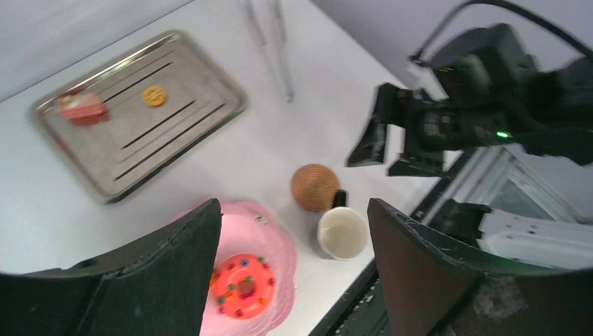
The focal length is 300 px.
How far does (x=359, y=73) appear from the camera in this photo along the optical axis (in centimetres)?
72.9

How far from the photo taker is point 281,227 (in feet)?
1.889

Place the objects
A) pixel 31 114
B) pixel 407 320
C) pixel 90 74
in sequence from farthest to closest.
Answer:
pixel 90 74 → pixel 31 114 → pixel 407 320

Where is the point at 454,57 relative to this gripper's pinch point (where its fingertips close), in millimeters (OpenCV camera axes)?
(144, -119, 122)

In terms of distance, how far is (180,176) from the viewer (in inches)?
22.66

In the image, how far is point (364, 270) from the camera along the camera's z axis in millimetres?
579

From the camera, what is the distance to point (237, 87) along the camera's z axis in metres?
0.654

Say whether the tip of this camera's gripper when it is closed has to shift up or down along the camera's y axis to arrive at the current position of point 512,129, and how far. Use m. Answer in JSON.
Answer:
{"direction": "up", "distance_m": 0.055}

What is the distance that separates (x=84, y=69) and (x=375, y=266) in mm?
712

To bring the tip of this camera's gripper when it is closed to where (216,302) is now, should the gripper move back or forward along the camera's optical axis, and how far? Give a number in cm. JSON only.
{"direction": "forward", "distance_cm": 16.0}

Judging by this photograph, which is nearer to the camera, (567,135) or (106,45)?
(567,135)

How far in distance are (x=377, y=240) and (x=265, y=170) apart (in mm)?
486

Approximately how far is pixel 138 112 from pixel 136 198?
0.179m

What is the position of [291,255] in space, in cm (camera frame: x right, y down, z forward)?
(-1.1, 16.0, 55.5)

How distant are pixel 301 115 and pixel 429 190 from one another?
0.326 m

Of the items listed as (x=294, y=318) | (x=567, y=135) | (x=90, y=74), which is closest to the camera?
(x=567, y=135)

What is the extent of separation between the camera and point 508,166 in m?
0.710

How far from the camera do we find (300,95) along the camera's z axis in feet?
2.230

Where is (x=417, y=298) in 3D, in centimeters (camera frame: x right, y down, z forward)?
(3.6, 3.9, 8.9)

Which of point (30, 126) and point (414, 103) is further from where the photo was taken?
point (30, 126)

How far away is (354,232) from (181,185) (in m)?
0.332

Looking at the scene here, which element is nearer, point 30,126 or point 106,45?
point 30,126

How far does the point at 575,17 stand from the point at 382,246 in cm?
61.3

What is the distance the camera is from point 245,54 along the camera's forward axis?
69.2 centimetres

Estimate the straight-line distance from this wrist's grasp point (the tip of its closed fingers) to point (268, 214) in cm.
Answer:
43.9

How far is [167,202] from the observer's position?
1.821 feet

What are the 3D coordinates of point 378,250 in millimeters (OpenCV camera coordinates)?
(35, 36, 131)
